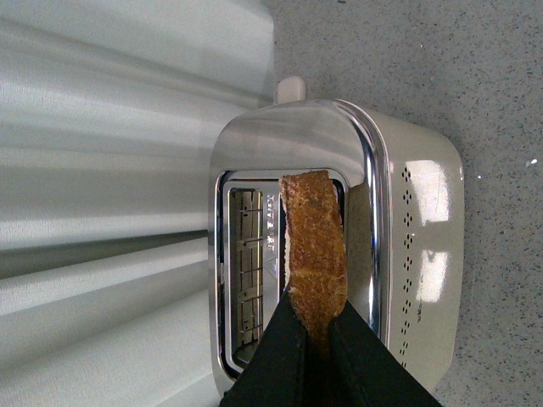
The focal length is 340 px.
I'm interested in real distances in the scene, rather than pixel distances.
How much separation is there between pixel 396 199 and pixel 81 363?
11.80 inches

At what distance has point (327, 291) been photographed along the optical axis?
0.259 ft

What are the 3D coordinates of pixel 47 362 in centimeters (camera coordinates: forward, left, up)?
(28.6, 19.2, -13.3)

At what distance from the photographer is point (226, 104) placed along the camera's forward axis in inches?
17.11

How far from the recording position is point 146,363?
0.335 metres

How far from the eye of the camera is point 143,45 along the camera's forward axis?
0.377 m

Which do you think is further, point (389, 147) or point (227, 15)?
point (227, 15)

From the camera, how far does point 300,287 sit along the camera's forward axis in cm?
8.0

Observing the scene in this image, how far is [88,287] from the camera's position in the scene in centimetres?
31.0

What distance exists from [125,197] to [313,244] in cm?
31.1

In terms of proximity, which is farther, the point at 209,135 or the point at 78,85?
the point at 209,135

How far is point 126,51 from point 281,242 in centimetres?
29.8

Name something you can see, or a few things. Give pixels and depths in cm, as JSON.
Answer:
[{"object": "toaster", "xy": [416, 253], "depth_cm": 20.7}, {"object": "bread", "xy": [314, 246], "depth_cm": 8.3}]

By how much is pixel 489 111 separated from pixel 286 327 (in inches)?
11.88

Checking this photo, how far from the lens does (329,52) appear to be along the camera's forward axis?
392 mm

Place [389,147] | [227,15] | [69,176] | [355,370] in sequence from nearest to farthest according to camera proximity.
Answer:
[355,370], [389,147], [69,176], [227,15]

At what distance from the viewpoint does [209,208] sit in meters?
0.275

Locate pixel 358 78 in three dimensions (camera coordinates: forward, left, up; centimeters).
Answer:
(36.9, -9.5, 14.2)
